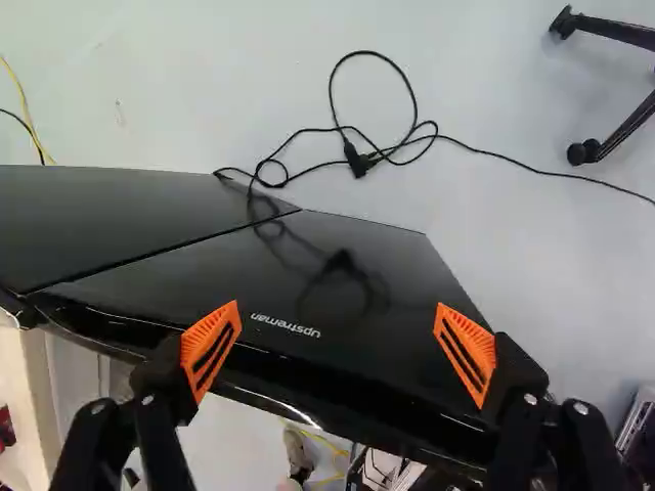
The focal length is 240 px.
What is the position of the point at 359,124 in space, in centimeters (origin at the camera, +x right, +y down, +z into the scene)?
(8.2, -46.6, 85.6)

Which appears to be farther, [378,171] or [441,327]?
[378,171]

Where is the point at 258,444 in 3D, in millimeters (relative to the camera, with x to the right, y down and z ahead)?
(-438, 1054, 1354)

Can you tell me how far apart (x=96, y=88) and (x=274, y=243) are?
4.322ft

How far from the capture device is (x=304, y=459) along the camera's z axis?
4.112 ft

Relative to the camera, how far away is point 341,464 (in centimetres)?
128.3

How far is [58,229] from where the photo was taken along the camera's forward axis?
310 mm

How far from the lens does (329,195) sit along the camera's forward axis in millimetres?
944

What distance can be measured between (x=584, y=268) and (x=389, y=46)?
1004 millimetres

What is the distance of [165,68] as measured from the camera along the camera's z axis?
0.943 meters

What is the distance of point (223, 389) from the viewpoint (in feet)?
0.620

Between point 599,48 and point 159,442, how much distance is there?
1241 millimetres

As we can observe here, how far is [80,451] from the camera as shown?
8.2cm

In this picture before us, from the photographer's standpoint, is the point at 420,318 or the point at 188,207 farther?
the point at 188,207

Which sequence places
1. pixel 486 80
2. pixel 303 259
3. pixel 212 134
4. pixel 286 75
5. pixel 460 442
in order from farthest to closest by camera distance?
pixel 212 134
pixel 286 75
pixel 486 80
pixel 303 259
pixel 460 442

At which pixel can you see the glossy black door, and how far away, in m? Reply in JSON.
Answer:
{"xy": [347, 276], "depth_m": 0.370}

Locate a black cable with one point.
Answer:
(374,154)

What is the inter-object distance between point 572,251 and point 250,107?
4.158ft

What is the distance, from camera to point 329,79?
0.836 metres
